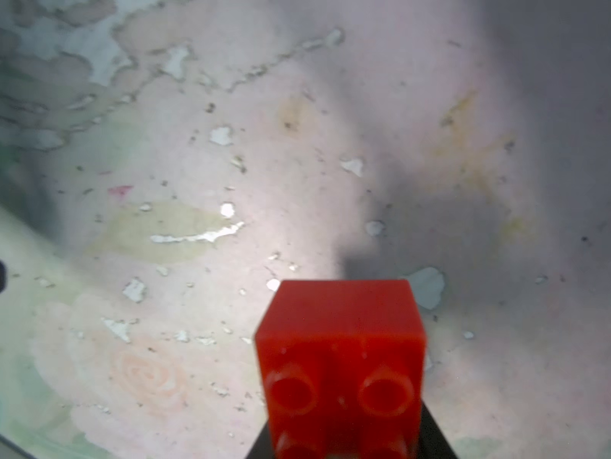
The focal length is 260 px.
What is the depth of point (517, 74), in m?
0.083
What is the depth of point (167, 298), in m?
0.116
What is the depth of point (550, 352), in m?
0.116
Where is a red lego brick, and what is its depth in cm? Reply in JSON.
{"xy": [340, 335], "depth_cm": 5.5}
